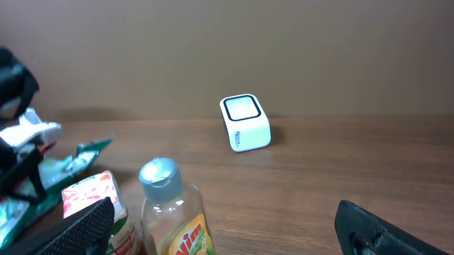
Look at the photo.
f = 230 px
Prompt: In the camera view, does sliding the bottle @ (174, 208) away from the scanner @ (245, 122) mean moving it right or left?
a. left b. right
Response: a. left

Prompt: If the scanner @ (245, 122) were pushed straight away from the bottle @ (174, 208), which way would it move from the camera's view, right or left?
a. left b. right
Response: b. right

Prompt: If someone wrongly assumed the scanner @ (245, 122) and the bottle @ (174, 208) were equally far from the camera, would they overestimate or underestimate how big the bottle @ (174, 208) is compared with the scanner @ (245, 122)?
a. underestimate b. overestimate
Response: b. overestimate

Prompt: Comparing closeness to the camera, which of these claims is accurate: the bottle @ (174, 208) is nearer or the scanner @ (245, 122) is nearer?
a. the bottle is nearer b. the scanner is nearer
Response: a. the bottle is nearer

